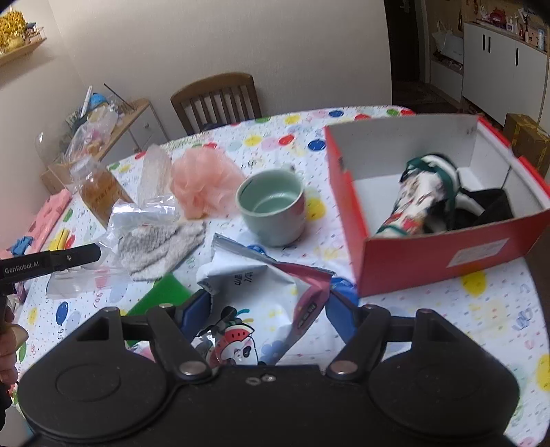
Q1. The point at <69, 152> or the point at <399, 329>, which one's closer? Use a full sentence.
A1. Of the point at <69, 152> and the point at <399, 329>, the one nearer the lens is the point at <399, 329>.

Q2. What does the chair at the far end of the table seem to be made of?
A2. Wood

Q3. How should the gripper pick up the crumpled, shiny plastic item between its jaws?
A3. Pinch it gently without squeezing hard

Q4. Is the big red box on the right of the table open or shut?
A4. Open at the top

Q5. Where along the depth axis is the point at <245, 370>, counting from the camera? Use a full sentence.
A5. The range from the camera to the point at <245, 370> is 6 centimeters.

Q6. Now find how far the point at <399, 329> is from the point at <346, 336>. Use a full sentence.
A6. Taking depth into account, the point at <346, 336> and the point at <399, 329> are 3 centimeters apart.

